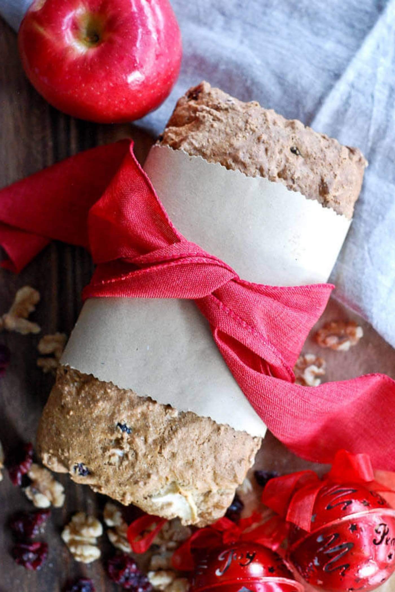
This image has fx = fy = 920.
The dried cranberry at (x=28, y=523) has a width of 1.4 cm.
By real-world size, the winner out of the quick bread loaf at (x=158, y=430) and the dried cranberry at (x=28, y=523) is the quick bread loaf.
The physical width of the walnut piece at (x=83, y=537) comes out to 2.0 cm.
From one end to the other, the walnut half at (x=117, y=528) is roughly 2.7 cm.
A straight line from the quick bread loaf at (x=158, y=430) to the walnut half at (x=117, y=528) would be 8.7 cm long.
